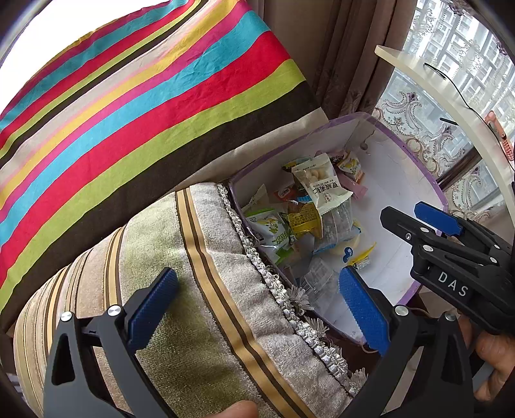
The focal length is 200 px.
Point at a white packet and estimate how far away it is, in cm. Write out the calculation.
Location: (322, 183)
Edges: (306, 159), (337, 207)
Size in pixels = sqrt((337 - 306)**2 + (207 - 159)**2) = 57 px
True size ~ 7.7 cm
Depth = focal length * true size / size in pixels = 200 * 7.7 / 57 = 27.0 cm
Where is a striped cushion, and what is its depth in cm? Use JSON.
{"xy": [129, 113], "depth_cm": 23.3}
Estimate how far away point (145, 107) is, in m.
0.237
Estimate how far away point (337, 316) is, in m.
0.265
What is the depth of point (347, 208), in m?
0.254
